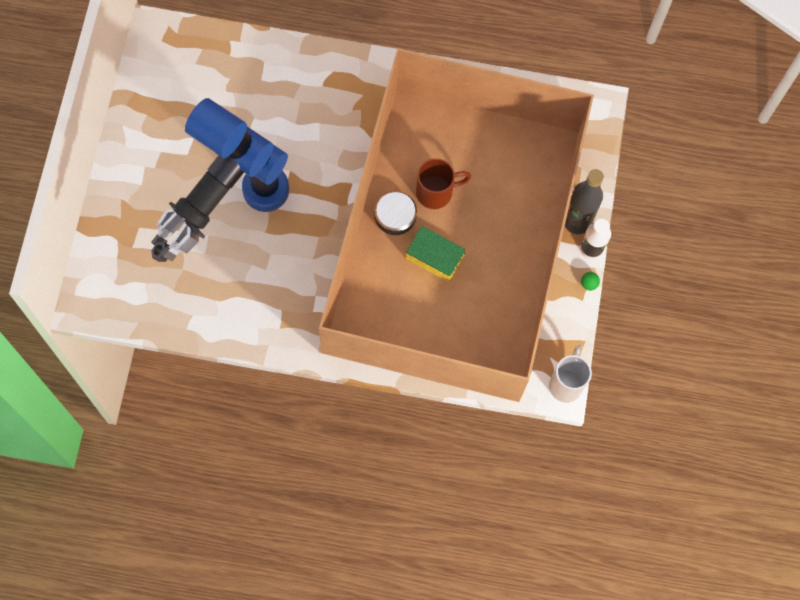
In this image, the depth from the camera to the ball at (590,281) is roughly 278 cm.
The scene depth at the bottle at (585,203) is 270 cm.
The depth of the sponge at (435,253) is 278 cm.
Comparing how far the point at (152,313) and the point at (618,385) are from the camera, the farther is the point at (618,385).
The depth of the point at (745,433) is 355 cm.
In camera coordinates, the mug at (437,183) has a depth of 286 cm.
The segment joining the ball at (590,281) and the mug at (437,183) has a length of 37 cm.
